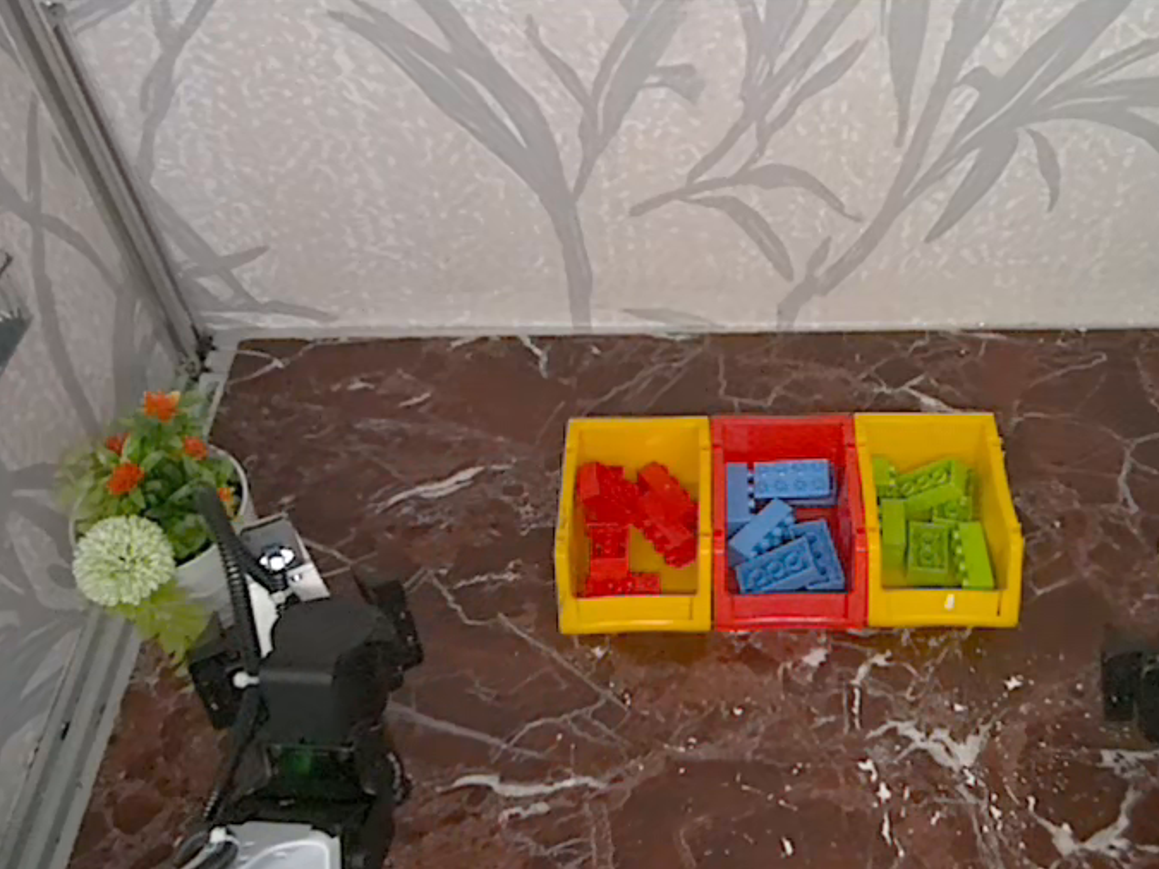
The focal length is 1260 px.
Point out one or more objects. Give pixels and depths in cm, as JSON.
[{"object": "green lego long", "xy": [917, 548], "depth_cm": 104.4}, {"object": "red middle bin", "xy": [742, 442], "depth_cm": 111.2}, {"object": "blue lego tilted", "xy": [778, 552], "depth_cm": 103.6}, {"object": "blue lego near bins", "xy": [771, 480], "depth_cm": 107.9}, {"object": "red lego", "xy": [613, 504], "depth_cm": 104.0}]
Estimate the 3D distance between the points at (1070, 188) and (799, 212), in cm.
24.7
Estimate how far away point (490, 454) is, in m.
1.144
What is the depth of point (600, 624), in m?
1.005
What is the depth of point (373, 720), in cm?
71.5
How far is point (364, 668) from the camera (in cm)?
69.7
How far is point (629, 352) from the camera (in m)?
1.226
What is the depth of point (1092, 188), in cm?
115.1
